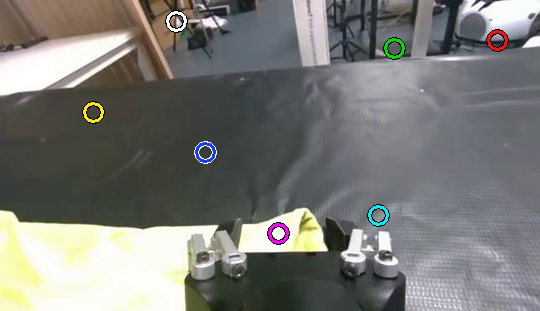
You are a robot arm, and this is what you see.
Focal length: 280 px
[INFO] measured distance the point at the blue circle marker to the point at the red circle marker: 2.62 m
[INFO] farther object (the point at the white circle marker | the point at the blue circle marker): the point at the white circle marker
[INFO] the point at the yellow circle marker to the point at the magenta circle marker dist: 0.46 m
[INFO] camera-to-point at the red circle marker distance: 2.06 m
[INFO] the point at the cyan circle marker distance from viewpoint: 0.23 m
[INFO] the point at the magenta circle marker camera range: 0.24 m
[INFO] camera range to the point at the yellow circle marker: 0.51 m
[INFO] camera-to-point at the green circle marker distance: 2.38 m
